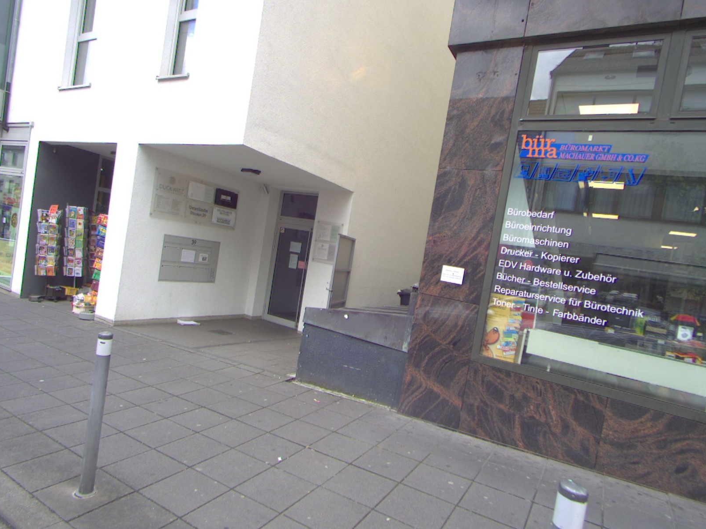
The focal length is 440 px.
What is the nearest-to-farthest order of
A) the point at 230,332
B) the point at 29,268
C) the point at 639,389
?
1. the point at 639,389
2. the point at 230,332
3. the point at 29,268

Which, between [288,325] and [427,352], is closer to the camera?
[427,352]

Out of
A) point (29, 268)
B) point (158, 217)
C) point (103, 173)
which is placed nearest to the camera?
point (158, 217)

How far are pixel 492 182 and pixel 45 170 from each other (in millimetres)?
8839

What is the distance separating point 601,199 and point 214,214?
806cm

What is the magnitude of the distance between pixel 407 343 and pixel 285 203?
623cm

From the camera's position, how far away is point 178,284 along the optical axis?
7982mm

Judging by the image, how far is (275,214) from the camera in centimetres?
973

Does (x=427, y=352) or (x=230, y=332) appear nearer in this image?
(x=427, y=352)

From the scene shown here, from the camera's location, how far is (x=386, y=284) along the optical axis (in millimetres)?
10433

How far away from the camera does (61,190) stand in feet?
29.5

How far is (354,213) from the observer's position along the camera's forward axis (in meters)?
8.59

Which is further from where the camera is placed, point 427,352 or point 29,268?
point 29,268

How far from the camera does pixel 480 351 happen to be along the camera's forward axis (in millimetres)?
4020

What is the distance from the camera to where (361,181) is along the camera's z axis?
8634mm

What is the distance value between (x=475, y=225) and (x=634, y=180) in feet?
4.14

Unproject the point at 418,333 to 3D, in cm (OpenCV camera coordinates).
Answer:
(65, 66, 432)

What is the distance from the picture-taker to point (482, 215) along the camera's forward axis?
4.13 m

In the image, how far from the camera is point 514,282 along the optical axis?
13.1ft

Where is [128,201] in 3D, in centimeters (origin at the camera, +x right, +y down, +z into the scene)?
(-366, -99, 699)

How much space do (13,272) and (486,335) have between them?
31.1 ft

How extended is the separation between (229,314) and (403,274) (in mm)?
4431

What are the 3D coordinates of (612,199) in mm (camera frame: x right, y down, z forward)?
(5486, -1331, 9473)
